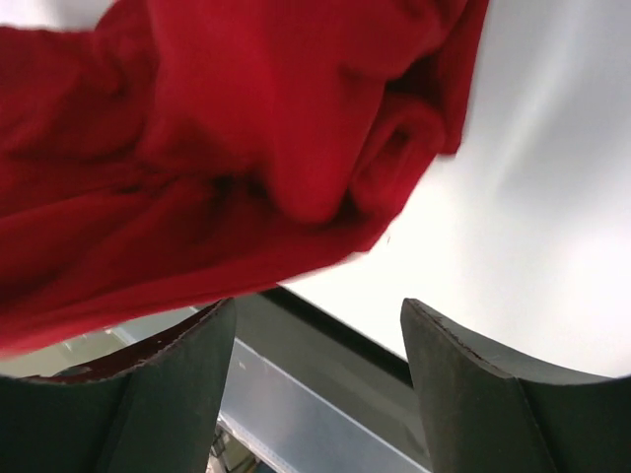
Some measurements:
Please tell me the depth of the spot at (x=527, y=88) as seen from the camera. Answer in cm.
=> 18 cm or so.
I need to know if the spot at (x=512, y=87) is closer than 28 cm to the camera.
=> yes
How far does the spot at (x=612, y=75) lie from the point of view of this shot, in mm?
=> It's about 164 mm away.
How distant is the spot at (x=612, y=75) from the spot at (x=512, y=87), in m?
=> approx 0.04 m
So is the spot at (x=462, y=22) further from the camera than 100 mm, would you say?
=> yes
